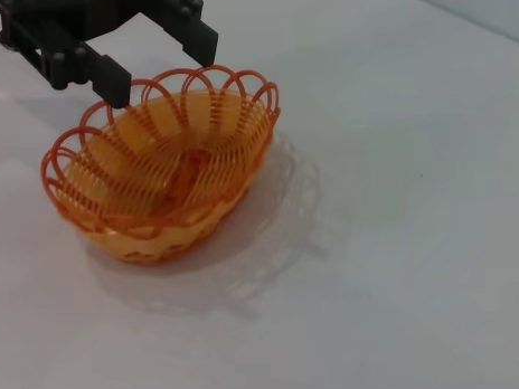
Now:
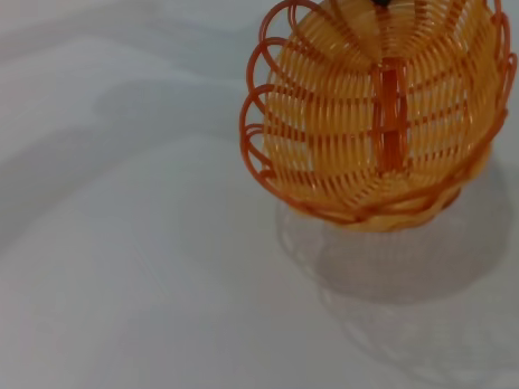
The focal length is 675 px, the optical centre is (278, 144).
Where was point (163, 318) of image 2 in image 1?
[131, 332]
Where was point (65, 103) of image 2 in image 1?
[35, 125]
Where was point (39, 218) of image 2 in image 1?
[9, 237]
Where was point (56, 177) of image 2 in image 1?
[26, 197]
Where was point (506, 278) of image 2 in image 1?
[456, 291]
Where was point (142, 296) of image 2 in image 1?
[110, 312]
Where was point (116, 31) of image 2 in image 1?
hidden
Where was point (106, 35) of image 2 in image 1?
hidden
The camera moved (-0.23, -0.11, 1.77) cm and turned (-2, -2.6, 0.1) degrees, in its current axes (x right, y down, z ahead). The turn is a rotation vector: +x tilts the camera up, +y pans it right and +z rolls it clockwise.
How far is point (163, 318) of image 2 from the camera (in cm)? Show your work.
Match in image 1: (131, 332)
Lens distortion: small
Corrected for the turn = (131, 332) rotated by (2, 2.6, -0.1) degrees = (164, 306)
Disparity in y = 306 - 318 = -12 px
Pixels from centre = 306 - 144 = 162 px
Depth = (focal length × move down - pixels from centre × move ahead) / disparity = (675 × (-0.11) - 162 × 1.77) / (-12) = (-74.25 - 286.74) / (-12) = -360.99 / (-12) = 30.1 cm
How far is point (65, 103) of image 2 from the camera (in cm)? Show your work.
Match in image 1: (35, 125)
Lens distortion: small
Corrected for the turn = (35, 125) rotated by (2, 2.6, -0.1) degrees = (69, 102)
Disparity in x = 69 - 65 = 4 px, too small to triangulate
Depth by eye ≈ 48.9 cm
